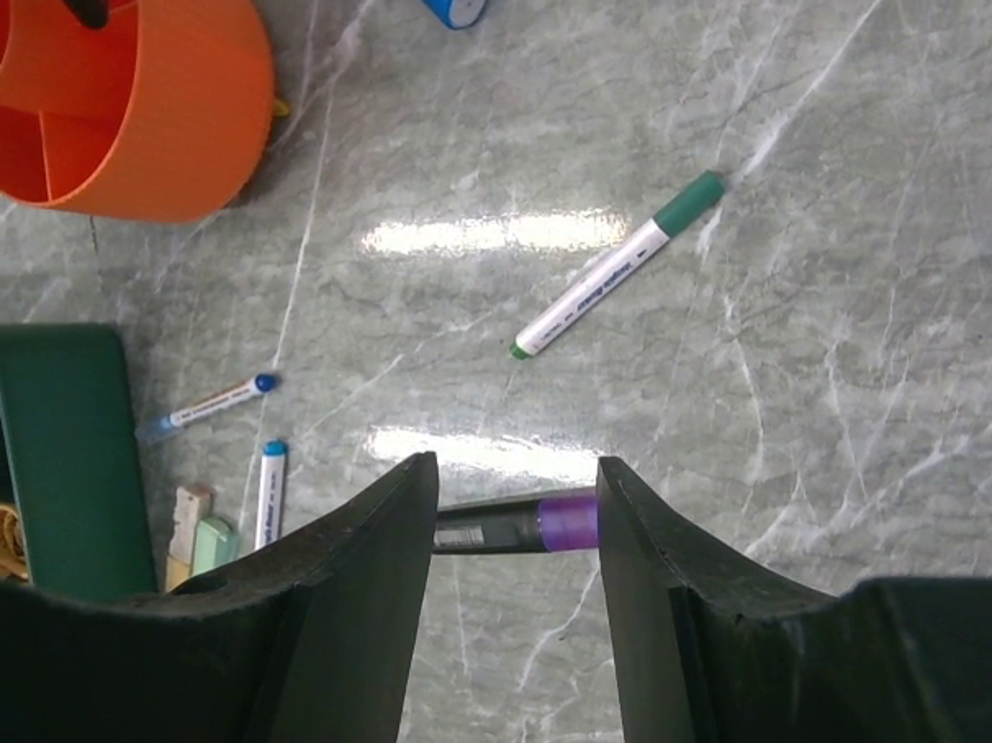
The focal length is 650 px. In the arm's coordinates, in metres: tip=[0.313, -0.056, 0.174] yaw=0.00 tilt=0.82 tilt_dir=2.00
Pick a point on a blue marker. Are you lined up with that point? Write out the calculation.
Blue marker: pixel (264, 383)
Going straight down, the gripper lands at: (673, 380)
Error right in the image ≈ -0.246 m
Error up in the image ≈ -0.013 m
Image right, in the arm's axes = (cos(yaw), sin(yaw)) = (cos(0.00), sin(0.00)) = (1.000, 0.000)
Image up, in the arm's axes = (-sin(yaw), cos(yaw)) = (0.000, 1.000)
Move = error right * image right + error up * image up = -0.246 * (1.000, 0.000) + (-0.013) * (0.000, 1.000) = (-0.246, -0.013) m
Target = tip + move = (0.313, -0.056) + (-0.246, -0.013) = (0.067, -0.069) m
Distance to move = sqrt((-0.246)^2 + (-0.013)^2) = 0.246 m
Lined up (within 0.02 m)? 0.246 >= 0.02, so no
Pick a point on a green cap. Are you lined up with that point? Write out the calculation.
Green cap: pixel (707, 189)
Going straight down, the gripper lands at: (673, 380)
Error right in the image ≈ 0.015 m
Error up in the image ≈ 0.084 m
Image right, in the arm's axes = (cos(yaw), sin(yaw)) = (cos(0.00), sin(0.00)) = (1.000, 0.000)
Image up, in the arm's axes = (-sin(yaw), cos(yaw)) = (0.000, 1.000)
Move = error right * image right + error up * image up = 0.015 * (1.000, 0.000) + 0.084 * (0.000, 1.000) = (0.015, 0.084) m
Target = tip + move = (0.313, -0.056) + (0.015, 0.084) = (0.328, 0.028) m
Distance to move = sqrt(0.015^2 + 0.084^2) = 0.085 m
Lined up (within 0.02 m)? 0.085 >= 0.02, so no
